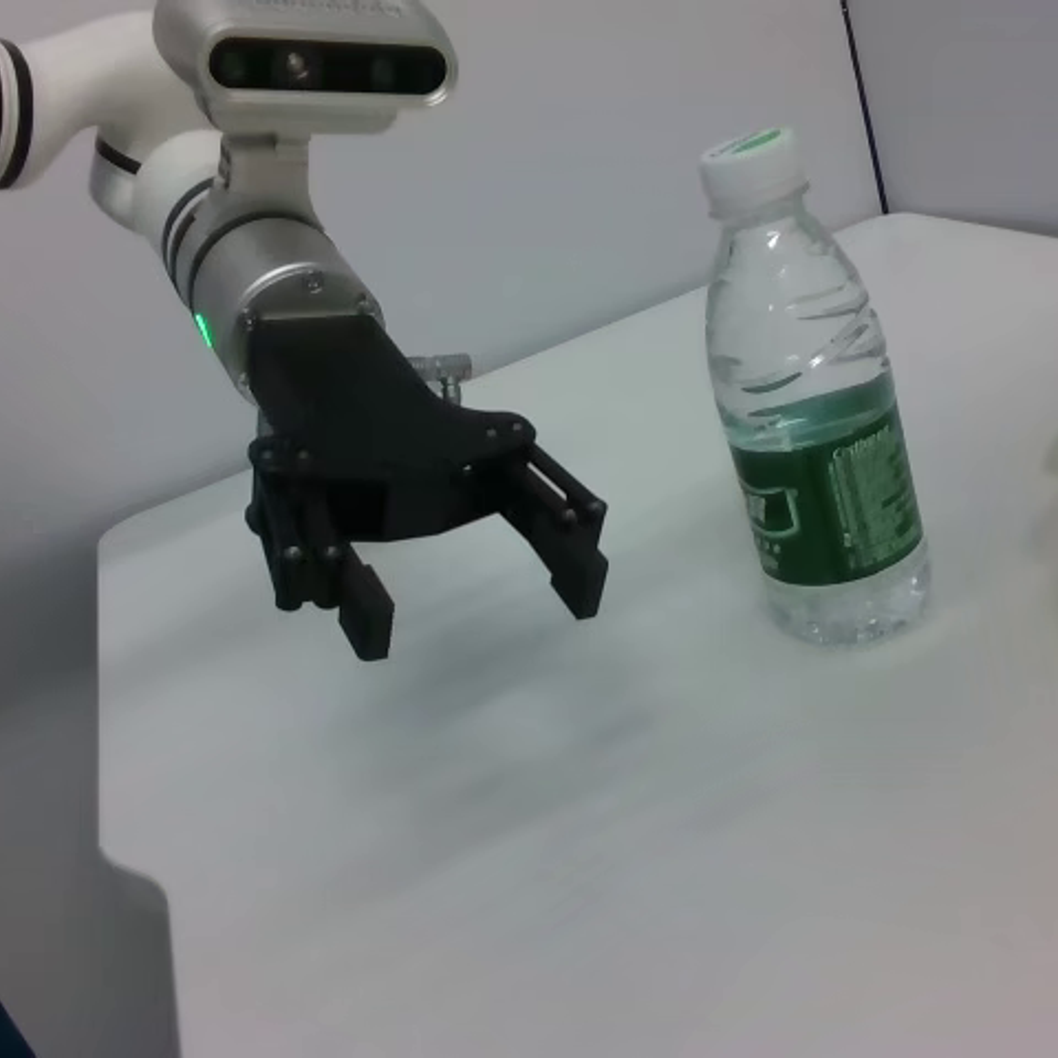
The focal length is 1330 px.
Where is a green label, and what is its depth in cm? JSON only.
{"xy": [836, 503], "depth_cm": 45.3}
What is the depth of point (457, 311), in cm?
90.3
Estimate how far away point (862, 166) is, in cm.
95.9
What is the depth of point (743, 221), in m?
0.431
